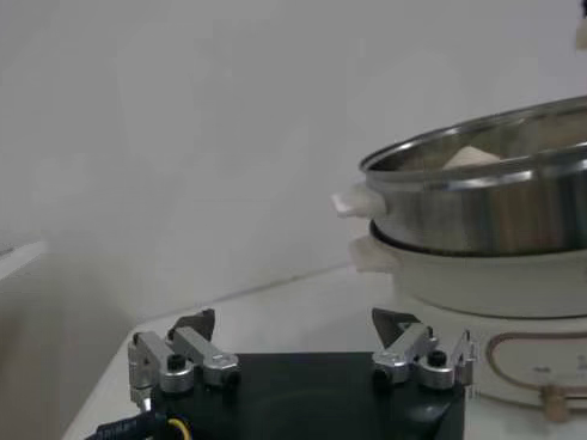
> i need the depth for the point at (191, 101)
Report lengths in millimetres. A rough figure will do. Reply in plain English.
The point at (191, 101) appears at a camera distance of 651 mm.
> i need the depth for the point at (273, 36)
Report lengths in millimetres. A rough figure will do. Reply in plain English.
The point at (273, 36) appears at a camera distance of 638 mm.
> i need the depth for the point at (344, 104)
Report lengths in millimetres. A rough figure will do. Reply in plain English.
The point at (344, 104) appears at a camera distance of 674 mm.
